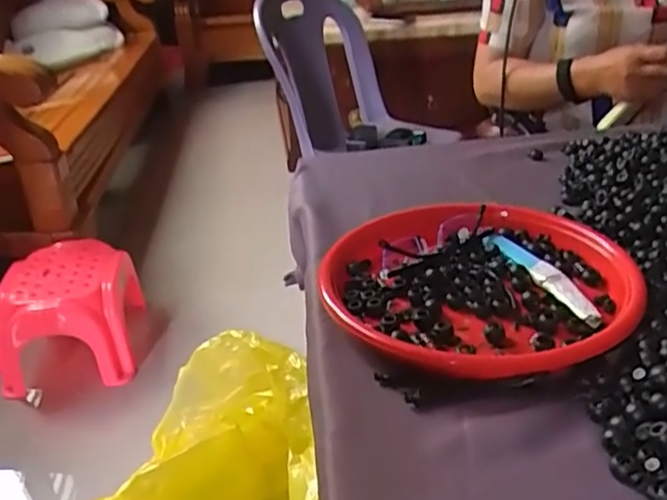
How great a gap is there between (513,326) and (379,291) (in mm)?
118

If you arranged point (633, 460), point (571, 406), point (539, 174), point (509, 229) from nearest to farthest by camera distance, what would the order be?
point (633, 460) → point (571, 406) → point (509, 229) → point (539, 174)

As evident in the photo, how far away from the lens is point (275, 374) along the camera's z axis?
60.6cm

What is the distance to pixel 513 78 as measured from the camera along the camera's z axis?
118.4 cm

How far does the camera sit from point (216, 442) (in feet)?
1.817

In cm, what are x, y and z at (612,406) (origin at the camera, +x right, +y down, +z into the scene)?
(18.2, 10.2, 43.2)

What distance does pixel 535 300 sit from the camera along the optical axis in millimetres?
542

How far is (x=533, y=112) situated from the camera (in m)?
1.255

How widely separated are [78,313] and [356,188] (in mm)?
614

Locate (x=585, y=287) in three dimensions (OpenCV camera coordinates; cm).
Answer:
(21.8, 3.2, 57.3)

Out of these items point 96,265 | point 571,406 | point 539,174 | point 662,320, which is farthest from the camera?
point 96,265

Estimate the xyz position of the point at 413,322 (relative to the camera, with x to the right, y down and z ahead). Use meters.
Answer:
(0.064, 0.058, 0.529)

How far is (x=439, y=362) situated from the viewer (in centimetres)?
46.4

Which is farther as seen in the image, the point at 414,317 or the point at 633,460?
the point at 414,317

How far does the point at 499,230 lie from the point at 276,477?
33.1cm

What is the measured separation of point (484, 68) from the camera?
4.230 feet

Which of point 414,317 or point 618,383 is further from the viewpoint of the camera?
point 414,317

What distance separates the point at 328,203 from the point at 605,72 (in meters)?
0.499

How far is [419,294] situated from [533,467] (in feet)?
0.630

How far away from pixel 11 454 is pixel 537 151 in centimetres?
121.8

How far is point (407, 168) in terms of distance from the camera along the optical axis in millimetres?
950

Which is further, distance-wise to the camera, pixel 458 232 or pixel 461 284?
pixel 458 232

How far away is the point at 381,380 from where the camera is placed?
47.5cm
